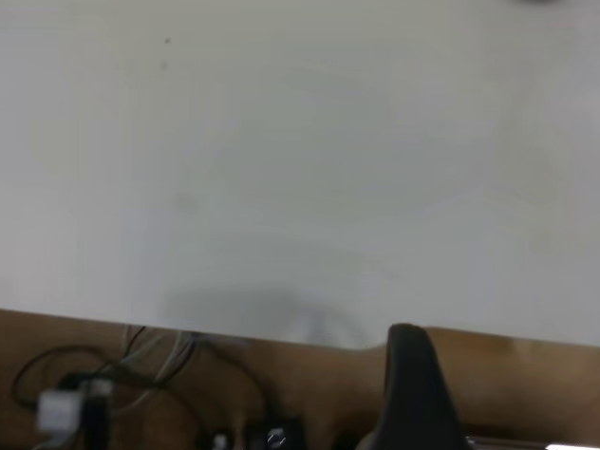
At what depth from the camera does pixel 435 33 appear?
1.622ft

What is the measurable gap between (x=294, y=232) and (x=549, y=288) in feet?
0.69

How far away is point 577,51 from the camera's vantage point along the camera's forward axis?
1.616 ft

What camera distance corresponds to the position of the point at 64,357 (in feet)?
4.14

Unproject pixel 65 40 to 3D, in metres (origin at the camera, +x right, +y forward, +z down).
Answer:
(-0.194, 0.493, -0.154)

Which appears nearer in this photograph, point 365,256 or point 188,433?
point 365,256

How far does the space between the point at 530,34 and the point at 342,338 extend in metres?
0.30

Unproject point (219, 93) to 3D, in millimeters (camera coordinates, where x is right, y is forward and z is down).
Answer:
(-67, 488, -110)

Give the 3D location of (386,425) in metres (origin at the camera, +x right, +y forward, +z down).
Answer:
(0.013, 0.087, 0.030)

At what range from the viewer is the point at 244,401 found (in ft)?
4.12

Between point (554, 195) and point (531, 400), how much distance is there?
38.56 inches

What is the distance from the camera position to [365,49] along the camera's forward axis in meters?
0.49

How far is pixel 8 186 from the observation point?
0.48 m

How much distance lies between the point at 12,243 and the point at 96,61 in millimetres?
164

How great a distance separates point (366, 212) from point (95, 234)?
0.22 meters

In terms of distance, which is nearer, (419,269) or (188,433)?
(419,269)

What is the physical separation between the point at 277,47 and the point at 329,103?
0.07m

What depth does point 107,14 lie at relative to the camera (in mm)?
496

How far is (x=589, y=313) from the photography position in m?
0.47

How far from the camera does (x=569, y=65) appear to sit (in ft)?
1.61
